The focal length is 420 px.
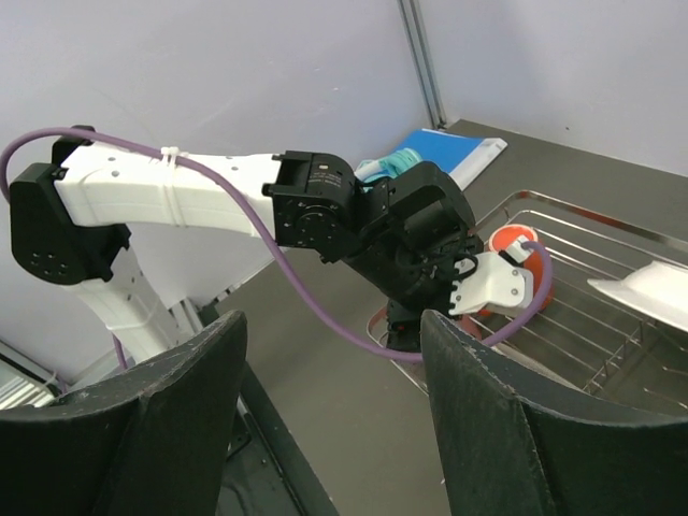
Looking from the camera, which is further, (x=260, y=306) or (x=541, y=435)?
(x=260, y=306)

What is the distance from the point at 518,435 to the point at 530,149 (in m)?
0.86

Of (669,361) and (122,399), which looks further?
(669,361)

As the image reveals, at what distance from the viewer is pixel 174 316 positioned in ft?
2.87

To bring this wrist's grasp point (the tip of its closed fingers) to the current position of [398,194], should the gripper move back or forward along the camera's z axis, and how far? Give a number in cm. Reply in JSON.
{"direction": "forward", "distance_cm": 20.1}

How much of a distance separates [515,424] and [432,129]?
3.525 feet

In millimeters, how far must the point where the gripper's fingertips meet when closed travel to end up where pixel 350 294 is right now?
587

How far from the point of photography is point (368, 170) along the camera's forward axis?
0.94m

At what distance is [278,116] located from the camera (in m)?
0.84

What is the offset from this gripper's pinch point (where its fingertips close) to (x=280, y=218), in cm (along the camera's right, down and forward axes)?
(-4.9, -5.5, 19.6)

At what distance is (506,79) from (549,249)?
375 mm

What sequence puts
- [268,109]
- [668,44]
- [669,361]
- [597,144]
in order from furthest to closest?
1. [268,109]
2. [597,144]
3. [668,44]
4. [669,361]

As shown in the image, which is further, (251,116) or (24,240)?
(251,116)

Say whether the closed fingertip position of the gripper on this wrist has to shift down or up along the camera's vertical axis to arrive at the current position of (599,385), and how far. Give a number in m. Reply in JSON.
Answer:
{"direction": "down", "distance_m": 0.122}

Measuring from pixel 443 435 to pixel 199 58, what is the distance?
30.57 inches

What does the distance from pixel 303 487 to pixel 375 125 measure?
29.77 inches

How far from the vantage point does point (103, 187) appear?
0.35 m

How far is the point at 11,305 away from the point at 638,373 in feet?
3.12

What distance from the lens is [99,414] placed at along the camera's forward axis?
6.1 cm

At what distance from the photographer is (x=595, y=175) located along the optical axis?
2.328 feet

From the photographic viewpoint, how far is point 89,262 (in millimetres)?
394

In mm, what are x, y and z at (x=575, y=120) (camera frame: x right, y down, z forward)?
(413, -251, 743)

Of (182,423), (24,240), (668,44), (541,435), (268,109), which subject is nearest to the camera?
(541,435)

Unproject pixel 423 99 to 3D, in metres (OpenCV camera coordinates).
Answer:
(0.190, -0.389, 1.008)

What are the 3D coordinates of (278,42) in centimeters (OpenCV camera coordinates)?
(-12.1, -40.9, 78.0)

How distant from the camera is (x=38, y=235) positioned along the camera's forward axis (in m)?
0.37

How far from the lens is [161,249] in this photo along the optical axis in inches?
32.77
